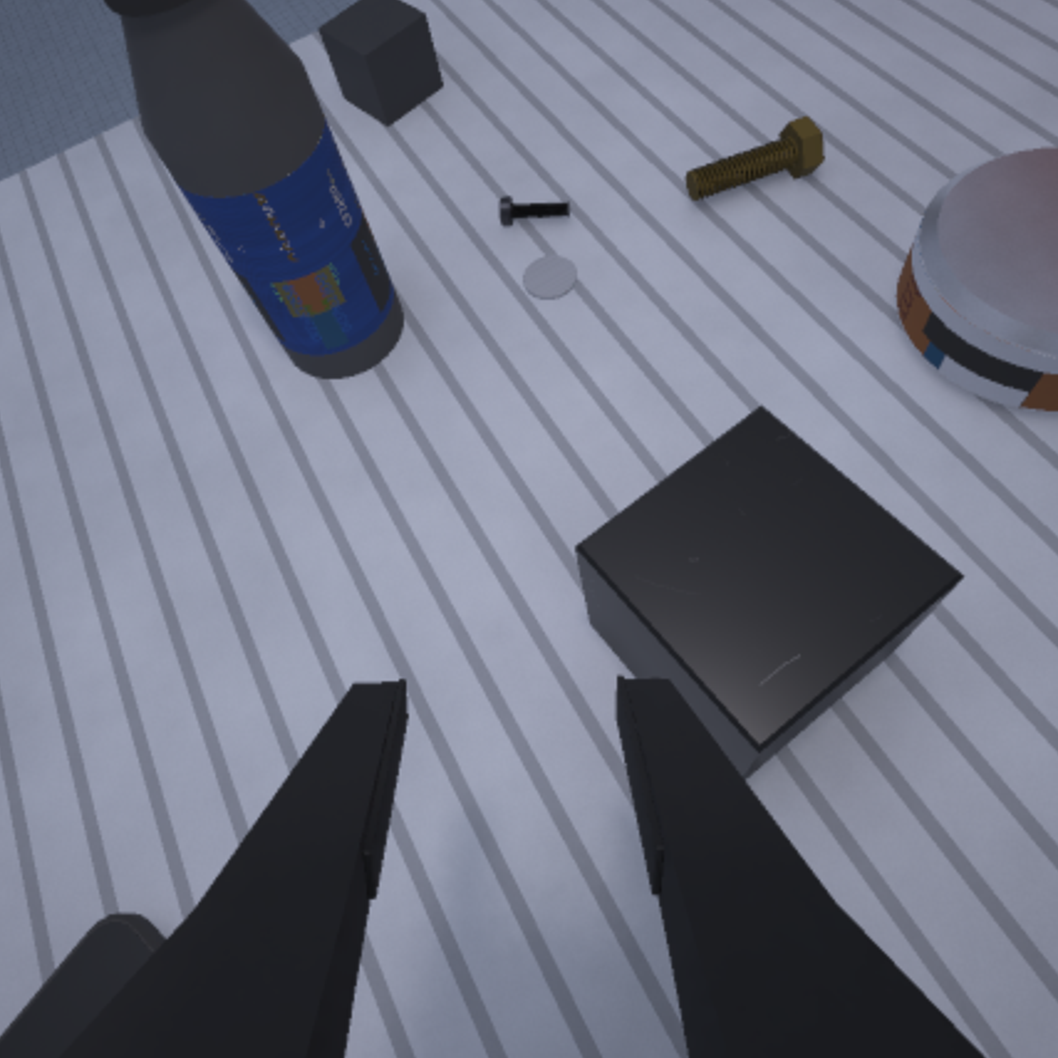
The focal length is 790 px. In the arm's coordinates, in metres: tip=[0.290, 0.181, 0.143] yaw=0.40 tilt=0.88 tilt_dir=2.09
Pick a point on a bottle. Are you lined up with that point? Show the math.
Bottle: pixel (244, 135)
Spot straight below the gripper: (579, 803)
Gap right in the image ≈ -0.072 m
Gap up in the image ≈ 0.155 m
Image right, in the arm's axes = (cos(yaw), sin(yaw)) = (cos(0.40), sin(0.40)) = (0.921, 0.389)
Image up, in the arm's axes = (-sin(yaw), cos(yaw)) = (-0.389, 0.921)
Move = gap right · image right + gap up · image up = -0.072 · (0.921, 0.389) + 0.155 · (-0.389, 0.921) = (-0.127, 0.115) m
Goal = tip + move = (0.290, 0.181) + (-0.127, 0.115) = (0.163, 0.296) m
Distance to move = √((-0.127)² + 0.115²) = 0.171 m
Lined up (within 0.02 m)? 0.171 ≥ 0.02, so no
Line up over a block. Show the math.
Block: pixel (759, 585)
Spot straight below the gripper: (579, 803)
Gap right in the image ≈ 0.046 m
Gap up in the image ≈ 0.037 m
Image right, in the arm's axes = (cos(yaw), sin(yaw)) = (cos(0.40), sin(0.40)) = (0.921, 0.389)
Image up, in the arm's axes = (-sin(yaw), cos(yaw)) = (-0.389, 0.921)
Move = gap right · image right + gap up · image up = 0.046 · (0.921, 0.389) + 0.037 · (-0.389, 0.921) = (0.028, 0.052) m
Goal = tip + move = (0.290, 0.181) + (0.028, 0.052) = (0.318, 0.233) m
Distance to move = √(0.028² + 0.052²) = 0.059 m
Lined up before the move (within 0.02 m)? 0.059 ≥ 0.02, so no
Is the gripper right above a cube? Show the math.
Cube: pixel (382, 55)
Spot straight below the gripper: (579, 803)
Gap right in the image ≈ -0.066 m
Gap up in the image ≈ 0.299 m
Image right, in the arm's axes = (cos(yaw), sin(yaw)) = (cos(0.40), sin(0.40)) = (0.921, 0.389)
Image up, in the arm's axes = (-sin(yaw), cos(yaw)) = (-0.389, 0.921)
Move = gap right · image right + gap up · image up = -0.066 · (0.921, 0.389) + 0.299 · (-0.389, 0.921) = (-0.177, 0.250) m
Goal = tip + move = (0.290, 0.181) + (-0.177, 0.250) = (0.113, 0.431) m
Distance to move = √((-0.177)² + 0.250²) = 0.306 m
Lined up (within 0.02 m)? 0.306 ≥ 0.02, so no
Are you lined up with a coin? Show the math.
Coin: pixel (551, 278)
Spot straight below the gripper: (579, 803)
Gap right in the image ≈ -0.001 m
Gap up in the image ≈ 0.188 m
Image right, in the arm's axes = (cos(yaw), sin(yaw)) = (cos(0.40), sin(0.40)) = (0.921, 0.389)
Image up, in the arm's axes = (-sin(yaw), cos(yaw)) = (-0.389, 0.921)
Move = gap right · image right + gap up · image up = -0.001 · (0.921, 0.389) + 0.188 · (-0.389, 0.921) = (-0.074, 0.173) m
Goal = tip + move = (0.290, 0.181) + (-0.074, 0.173) = (0.216, 0.354) m
Distance to move = √((-0.074)² + 0.173²) = 0.188 m
Lined up (within 0.02 m)? 0.188 ≥ 0.02, so no
